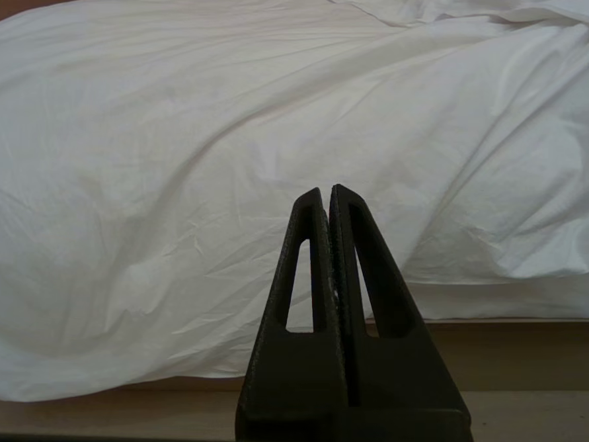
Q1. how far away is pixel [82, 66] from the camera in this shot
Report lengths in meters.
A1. About 0.515 meters from the camera.

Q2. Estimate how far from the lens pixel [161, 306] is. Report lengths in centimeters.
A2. About 45.6 centimeters from the camera.

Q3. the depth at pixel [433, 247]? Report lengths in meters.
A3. Estimated at 0.444 meters.

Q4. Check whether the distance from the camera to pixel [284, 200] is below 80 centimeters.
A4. Yep.

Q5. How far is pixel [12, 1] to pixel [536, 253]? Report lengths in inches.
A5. 86.0 inches

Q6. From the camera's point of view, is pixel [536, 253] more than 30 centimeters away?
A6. Yep.

